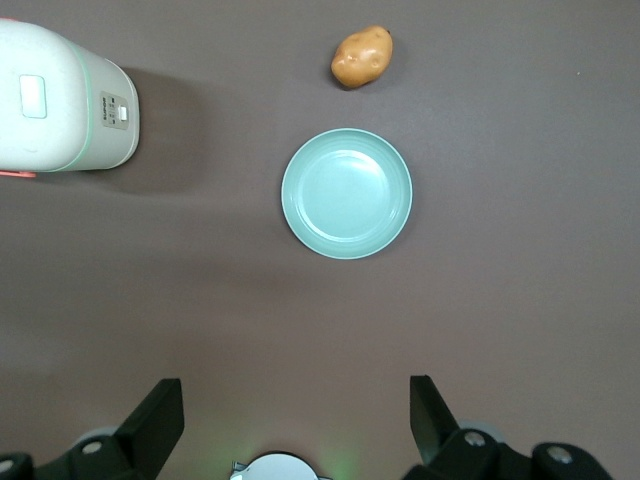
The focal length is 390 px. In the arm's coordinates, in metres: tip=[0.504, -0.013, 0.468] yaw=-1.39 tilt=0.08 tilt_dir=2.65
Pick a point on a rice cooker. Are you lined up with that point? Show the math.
Rice cooker: pixel (60, 99)
Spot straight below the gripper: (333, 219)
Gap right in the image: about -0.295 m
Gap up in the image: about 0.163 m
Image right, in the arm's axes = (cos(yaw), sin(yaw)) = (cos(-1.39), sin(-1.39)) = (0.180, -0.984)
Image up, in the arm's axes = (-sin(yaw), cos(yaw)) = (0.984, 0.180)
Move = gap right * image right + gap up * image up = -0.295 * (0.180, -0.984) + 0.163 * (0.984, 0.180) = (0.107, 0.320) m
Goal = tip + move = (0.504, -0.013) + (0.107, 0.320) = (0.611, 0.307) m
Distance to move = sqrt(0.107^2 + 0.320^2) = 0.337 m
Lined up (within 0.02 m)? 0.337 >= 0.02, so no
